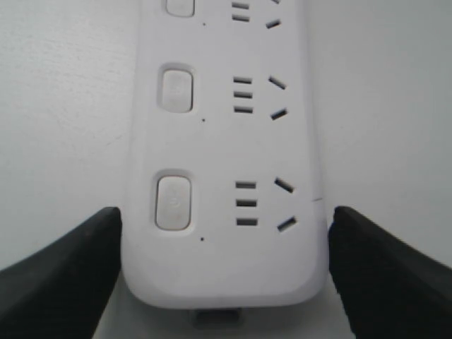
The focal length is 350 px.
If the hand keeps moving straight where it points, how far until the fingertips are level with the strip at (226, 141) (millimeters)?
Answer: 16 mm
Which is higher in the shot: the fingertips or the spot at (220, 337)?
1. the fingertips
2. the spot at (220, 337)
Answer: 1.
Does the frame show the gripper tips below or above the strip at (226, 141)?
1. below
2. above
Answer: 1.
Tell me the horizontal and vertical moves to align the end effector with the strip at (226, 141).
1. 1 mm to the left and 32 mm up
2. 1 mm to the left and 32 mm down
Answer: 1.
